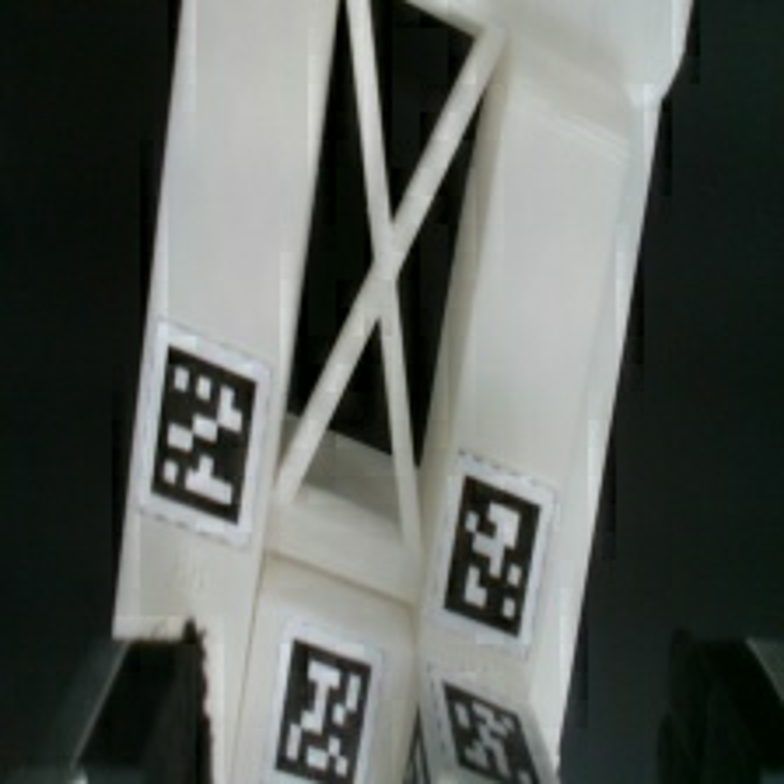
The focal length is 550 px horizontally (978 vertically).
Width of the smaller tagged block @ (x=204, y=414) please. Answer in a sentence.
The physical width of the smaller tagged block @ (x=204, y=414) comes out to 25 millimeters.
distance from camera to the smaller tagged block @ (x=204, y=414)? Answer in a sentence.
Seen from the camera, the smaller tagged block @ (x=204, y=414) lies at a depth of 124 millimeters.
